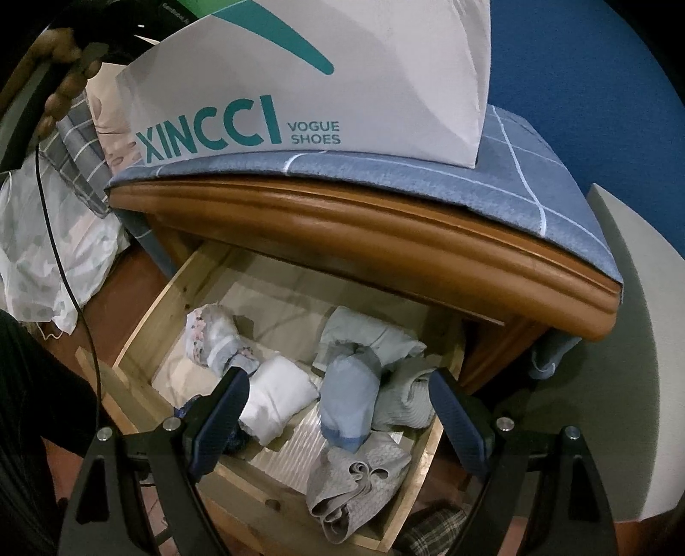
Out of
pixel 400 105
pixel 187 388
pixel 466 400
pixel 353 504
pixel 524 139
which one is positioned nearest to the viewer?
pixel 466 400

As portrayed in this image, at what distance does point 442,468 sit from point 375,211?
0.511m

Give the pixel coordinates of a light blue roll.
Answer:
(349,394)

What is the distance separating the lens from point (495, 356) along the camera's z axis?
0.611 ft

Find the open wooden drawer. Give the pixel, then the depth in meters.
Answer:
[141,329], 0.266 meters

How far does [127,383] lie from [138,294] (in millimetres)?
725

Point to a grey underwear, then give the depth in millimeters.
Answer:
(360, 488), 145 millimeters

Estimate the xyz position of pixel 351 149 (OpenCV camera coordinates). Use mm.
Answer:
(8, -87, 141)

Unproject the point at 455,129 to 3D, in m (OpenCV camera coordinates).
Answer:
(0.064, -0.090, 0.112)

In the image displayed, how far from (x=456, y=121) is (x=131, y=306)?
3.304 ft

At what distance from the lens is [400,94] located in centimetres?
10.5

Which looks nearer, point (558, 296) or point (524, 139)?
point (558, 296)

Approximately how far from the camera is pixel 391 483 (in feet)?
0.554

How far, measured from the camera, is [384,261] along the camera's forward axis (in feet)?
0.378

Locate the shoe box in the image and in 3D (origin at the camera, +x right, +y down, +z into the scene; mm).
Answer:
(300, 86), at (-21, -117, 112)

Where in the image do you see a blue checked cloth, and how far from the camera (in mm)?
[492,171], 125 mm

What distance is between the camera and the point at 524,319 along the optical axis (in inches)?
5.59

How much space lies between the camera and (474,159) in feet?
0.403

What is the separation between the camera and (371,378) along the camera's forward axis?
224 millimetres

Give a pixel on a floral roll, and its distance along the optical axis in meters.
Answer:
[210,338], 0.283 meters

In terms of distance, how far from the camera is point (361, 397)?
21.7 centimetres

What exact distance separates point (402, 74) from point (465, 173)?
0.207 ft

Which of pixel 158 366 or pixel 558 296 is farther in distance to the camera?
pixel 158 366
